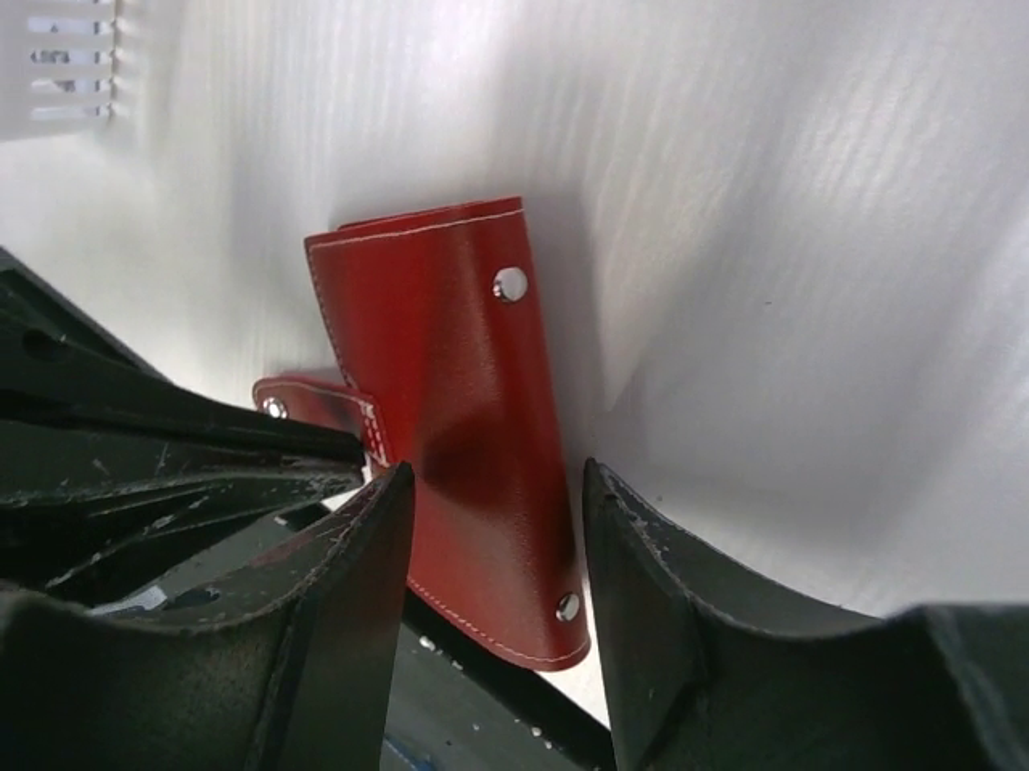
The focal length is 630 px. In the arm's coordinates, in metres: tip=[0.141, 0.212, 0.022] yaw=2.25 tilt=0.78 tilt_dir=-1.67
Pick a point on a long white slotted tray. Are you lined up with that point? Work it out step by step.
Long white slotted tray: at (55, 40)
Going straight down, the gripper lands at: (498, 476)
Gap right in the picture: about -0.155 m
Gap up in the picture: about 0.102 m
Picture right, in the arm's axes = (cos(yaw), sin(yaw)) = (cos(2.25), sin(2.25)) = (-0.628, 0.778)
Picture up, in the arm's axes = (-sin(yaw), cos(yaw)) = (-0.778, -0.628)
Move = gap right * picture right + gap up * picture up = -0.155 * (-0.628, 0.778) + 0.102 * (-0.778, -0.628) = (0.018, -0.185) m
Target = tip + move = (0.141, 0.212) + (0.018, -0.185) = (0.159, 0.027) m
Distance to move = sqrt(0.018^2 + (-0.185)^2) = 0.186 m
Lined up (within 0.02 m)? 0.186 >= 0.02, so no
